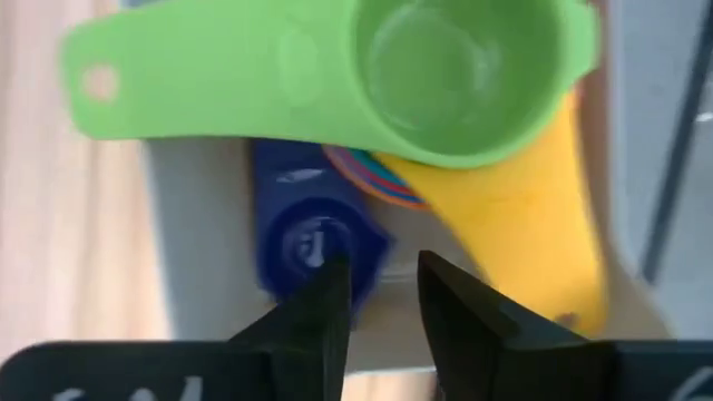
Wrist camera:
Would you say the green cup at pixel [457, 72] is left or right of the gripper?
Right!
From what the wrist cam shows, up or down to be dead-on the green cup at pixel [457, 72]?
Shift up, then it points at the green cup at pixel [457, 72].
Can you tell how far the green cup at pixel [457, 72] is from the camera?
Estimated at 11.5 cm.
